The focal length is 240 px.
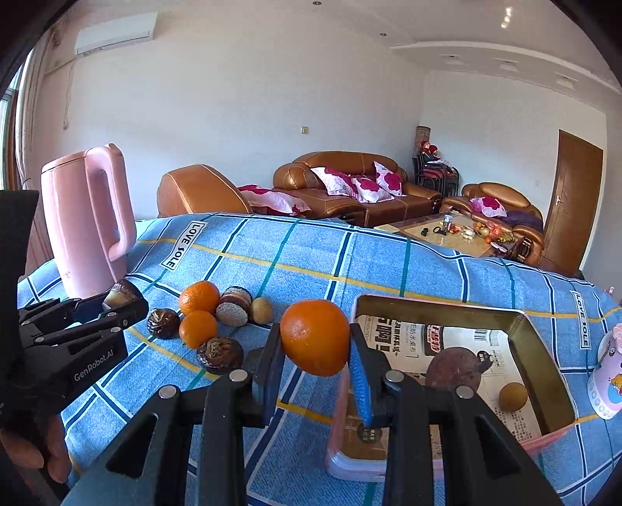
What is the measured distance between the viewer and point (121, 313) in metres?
0.127

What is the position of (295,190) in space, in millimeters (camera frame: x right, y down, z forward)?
(-173, -724, 2168)

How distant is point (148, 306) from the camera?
163 millimetres

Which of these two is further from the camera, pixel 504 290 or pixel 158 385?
pixel 504 290

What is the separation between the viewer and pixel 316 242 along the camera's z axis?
30.6 centimetres

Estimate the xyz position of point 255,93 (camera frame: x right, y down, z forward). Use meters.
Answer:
(-0.579, -1.730, 1.854)

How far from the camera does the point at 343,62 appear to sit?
2.189 metres

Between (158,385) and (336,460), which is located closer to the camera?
(336,460)

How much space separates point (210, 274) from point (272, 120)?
2394 millimetres

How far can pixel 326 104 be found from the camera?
2.375 metres

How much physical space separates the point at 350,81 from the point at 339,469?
344.2 centimetres

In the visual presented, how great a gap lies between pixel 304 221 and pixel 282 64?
2589mm

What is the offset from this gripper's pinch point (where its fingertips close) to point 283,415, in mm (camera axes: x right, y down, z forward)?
(-23, 72, 22)

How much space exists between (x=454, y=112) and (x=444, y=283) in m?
4.428

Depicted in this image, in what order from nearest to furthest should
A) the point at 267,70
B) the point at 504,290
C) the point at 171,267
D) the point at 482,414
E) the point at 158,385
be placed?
1. the point at 482,414
2. the point at 158,385
3. the point at 504,290
4. the point at 171,267
5. the point at 267,70

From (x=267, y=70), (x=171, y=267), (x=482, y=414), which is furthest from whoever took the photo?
(x=267, y=70)

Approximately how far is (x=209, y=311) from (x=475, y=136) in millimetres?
4389

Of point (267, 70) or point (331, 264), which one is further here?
point (267, 70)

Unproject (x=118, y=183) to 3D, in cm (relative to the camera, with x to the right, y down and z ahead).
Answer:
(-25.5, -10.9, 21.9)

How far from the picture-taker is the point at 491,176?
9.324 feet

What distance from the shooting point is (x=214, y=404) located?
6.0 cm

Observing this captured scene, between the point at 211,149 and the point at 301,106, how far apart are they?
112.6 cm

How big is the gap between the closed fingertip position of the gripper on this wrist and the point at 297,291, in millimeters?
142

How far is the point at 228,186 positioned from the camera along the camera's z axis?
1043mm

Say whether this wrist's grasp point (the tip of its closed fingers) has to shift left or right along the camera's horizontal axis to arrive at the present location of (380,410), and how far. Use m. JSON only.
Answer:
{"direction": "right", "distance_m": 0.020}

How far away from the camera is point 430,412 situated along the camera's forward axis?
60 millimetres

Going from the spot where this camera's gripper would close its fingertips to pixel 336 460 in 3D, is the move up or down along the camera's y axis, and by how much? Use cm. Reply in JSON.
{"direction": "down", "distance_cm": 6.2}
